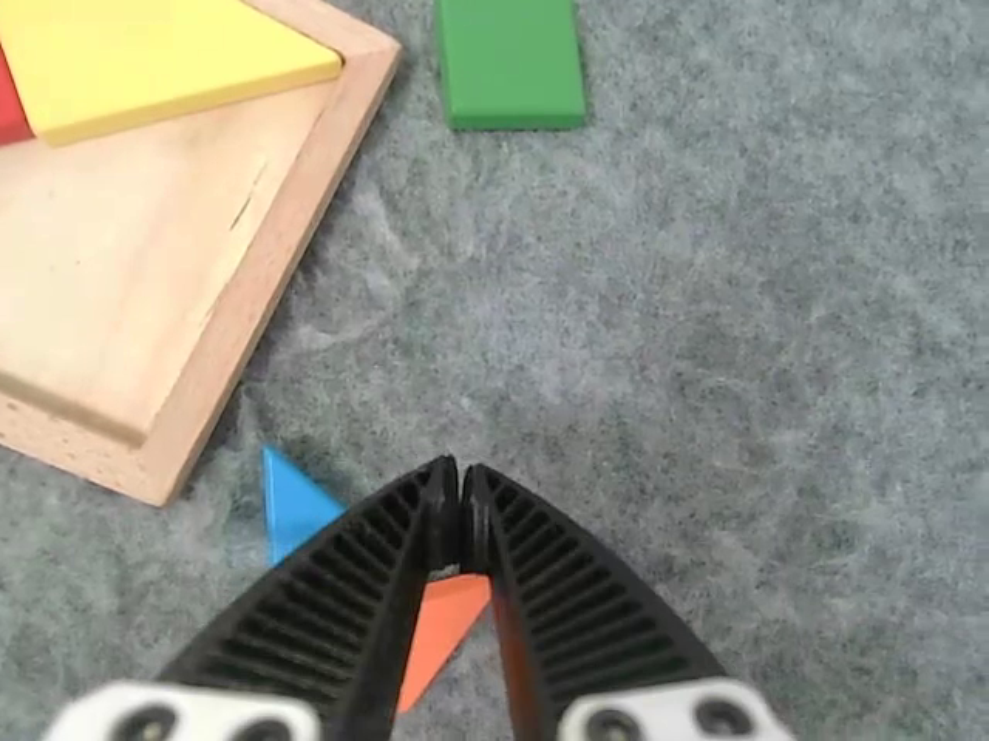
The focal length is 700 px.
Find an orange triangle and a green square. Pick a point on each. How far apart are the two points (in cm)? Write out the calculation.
Orange triangle: pixel (455, 601), depth ≈ 16.0 cm
Green square: pixel (510, 54), depth ≈ 17.7 cm
Offset across the image ≈ 13.3 cm
Depth offset = 17.7 - 16.0 = 1.7 cm
Total distance = √(offset across the image² + depth offset²) = √(13.3² + 1.7²) = 13.4 cm
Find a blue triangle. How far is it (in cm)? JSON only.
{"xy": [300, 508], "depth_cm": 15.4}
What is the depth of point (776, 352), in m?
0.192
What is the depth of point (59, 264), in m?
0.158
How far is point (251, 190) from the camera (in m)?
0.166
